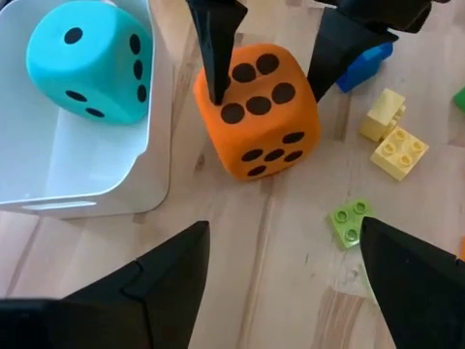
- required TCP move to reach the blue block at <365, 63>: 8.5 cm right, 5.6 cm up, 19.8 cm forward
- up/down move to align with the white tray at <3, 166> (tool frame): 2.5 cm down
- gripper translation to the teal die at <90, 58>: 14.1 cm left, 6.0 cm up, 16.2 cm forward
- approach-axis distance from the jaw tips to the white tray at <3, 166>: 15.4 cm
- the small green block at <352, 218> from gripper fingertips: 14.8 cm
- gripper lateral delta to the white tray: 22.7 cm left
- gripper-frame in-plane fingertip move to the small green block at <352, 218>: 6.3 cm right, 5.7 cm down
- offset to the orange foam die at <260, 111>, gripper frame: 0.9 cm left, 2.5 cm up, 12.2 cm forward
